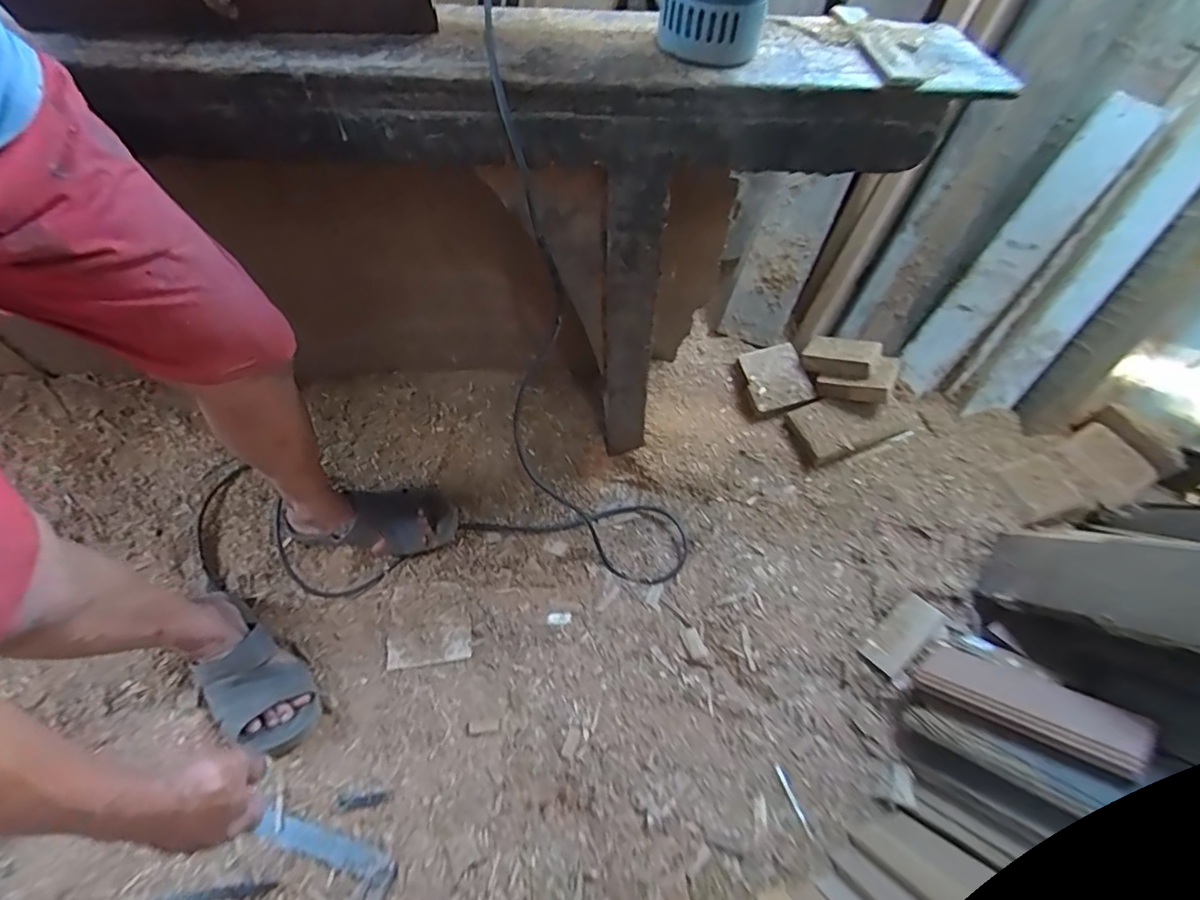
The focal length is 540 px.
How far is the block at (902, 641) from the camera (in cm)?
81.9
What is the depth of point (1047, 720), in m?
0.679
